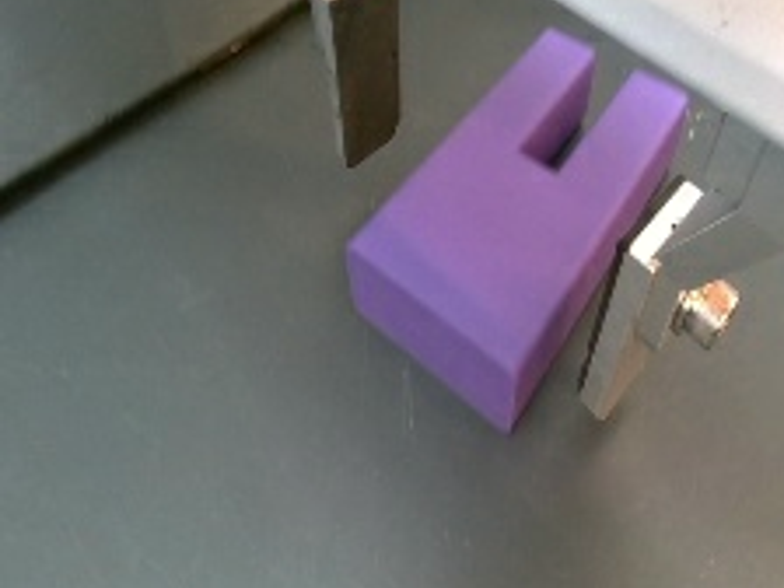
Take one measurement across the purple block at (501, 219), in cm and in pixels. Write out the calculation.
Real size ≈ 10.1 cm
Edge pixels: (418, 357), (593, 70)
Size in the image = sqrt((593 - 418)^2 + (357 - 70)^2) = 336 px
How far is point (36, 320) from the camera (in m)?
0.16
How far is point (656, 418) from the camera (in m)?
0.14
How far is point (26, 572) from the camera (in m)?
0.12
